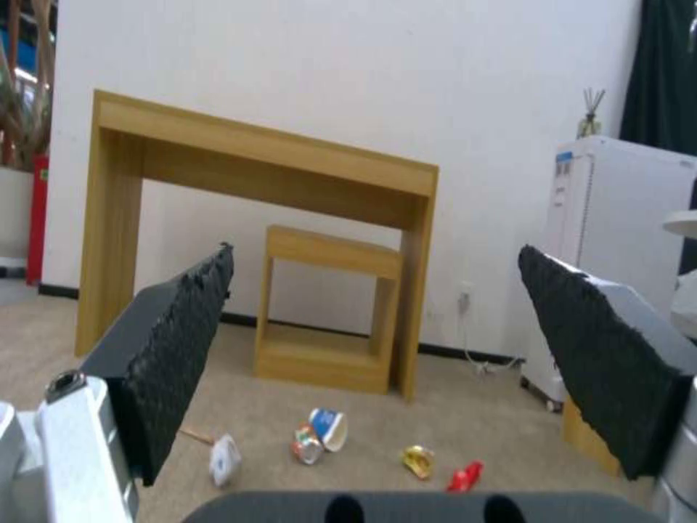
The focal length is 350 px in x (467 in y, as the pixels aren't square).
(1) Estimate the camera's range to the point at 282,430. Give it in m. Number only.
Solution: 1.119
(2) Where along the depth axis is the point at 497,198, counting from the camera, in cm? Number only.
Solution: 212.0
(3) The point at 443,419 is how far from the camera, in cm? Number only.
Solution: 138.9
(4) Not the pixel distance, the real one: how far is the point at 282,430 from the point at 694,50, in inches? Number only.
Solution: 118.8
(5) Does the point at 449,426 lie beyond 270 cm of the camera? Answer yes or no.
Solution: No
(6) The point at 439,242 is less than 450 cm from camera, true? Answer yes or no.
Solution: Yes
